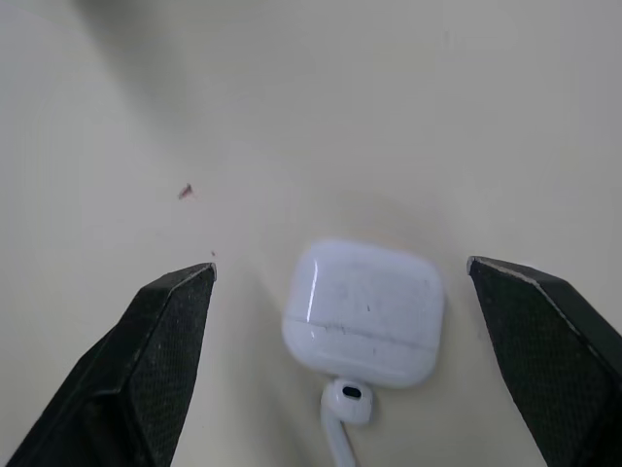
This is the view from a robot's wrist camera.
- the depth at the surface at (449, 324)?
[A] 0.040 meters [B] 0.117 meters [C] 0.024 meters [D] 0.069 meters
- B
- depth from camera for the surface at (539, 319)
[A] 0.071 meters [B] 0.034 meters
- A
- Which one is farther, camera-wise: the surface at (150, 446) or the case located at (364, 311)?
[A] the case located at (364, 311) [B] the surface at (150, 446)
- A
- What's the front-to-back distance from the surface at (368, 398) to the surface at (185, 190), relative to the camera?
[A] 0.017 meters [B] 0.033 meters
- B
